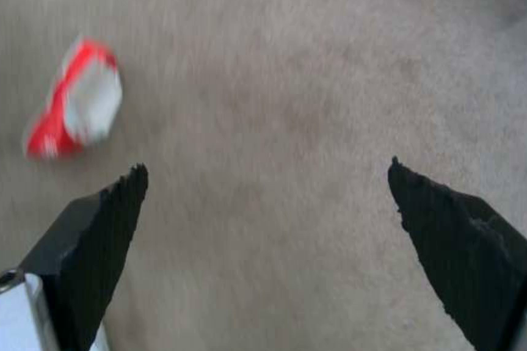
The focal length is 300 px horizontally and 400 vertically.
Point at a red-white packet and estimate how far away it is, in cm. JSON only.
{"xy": [74, 101], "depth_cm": 42.0}
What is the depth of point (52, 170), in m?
0.443
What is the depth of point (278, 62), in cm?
54.3
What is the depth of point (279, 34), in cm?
56.5
